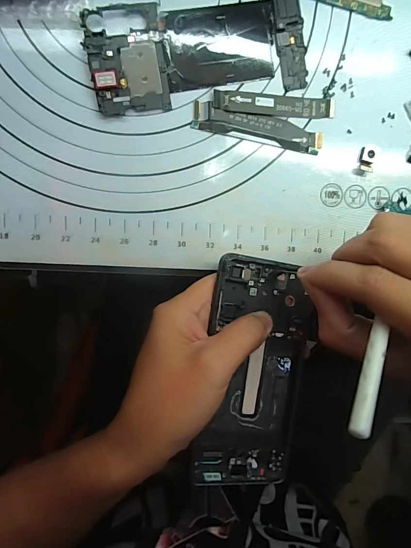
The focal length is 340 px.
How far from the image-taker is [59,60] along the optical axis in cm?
22.1

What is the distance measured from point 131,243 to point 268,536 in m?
0.241

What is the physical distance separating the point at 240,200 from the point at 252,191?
0.035 feet

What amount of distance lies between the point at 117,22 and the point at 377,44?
0.583ft

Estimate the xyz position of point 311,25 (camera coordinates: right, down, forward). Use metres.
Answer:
(0.073, -0.171, 0.231)

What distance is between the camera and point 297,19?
0.749ft

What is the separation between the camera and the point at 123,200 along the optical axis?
234 millimetres

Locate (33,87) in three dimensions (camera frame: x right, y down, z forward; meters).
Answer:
(-0.113, -0.123, 0.222)

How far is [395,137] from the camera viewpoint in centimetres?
24.3

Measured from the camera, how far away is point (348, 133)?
0.790 feet

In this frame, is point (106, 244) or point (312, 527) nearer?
point (106, 244)

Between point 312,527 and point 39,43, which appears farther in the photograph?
point 312,527

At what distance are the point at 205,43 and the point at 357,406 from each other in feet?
0.778

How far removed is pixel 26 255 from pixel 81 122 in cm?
9.8

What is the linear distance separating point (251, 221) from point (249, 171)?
3.5 cm

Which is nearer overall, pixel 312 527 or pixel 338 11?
pixel 338 11

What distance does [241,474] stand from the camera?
23.2 cm

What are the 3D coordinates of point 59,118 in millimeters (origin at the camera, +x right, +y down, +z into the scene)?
(-98, -105, 226)

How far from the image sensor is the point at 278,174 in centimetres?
24.0

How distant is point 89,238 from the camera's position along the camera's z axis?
234 mm

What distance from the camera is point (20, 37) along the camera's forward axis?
0.219 meters
